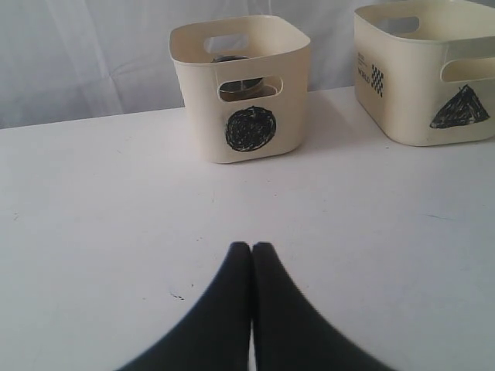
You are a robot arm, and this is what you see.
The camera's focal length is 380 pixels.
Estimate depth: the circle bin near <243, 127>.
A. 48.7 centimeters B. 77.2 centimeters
A. 48.7 centimeters

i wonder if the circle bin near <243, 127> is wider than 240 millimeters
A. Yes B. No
B. No

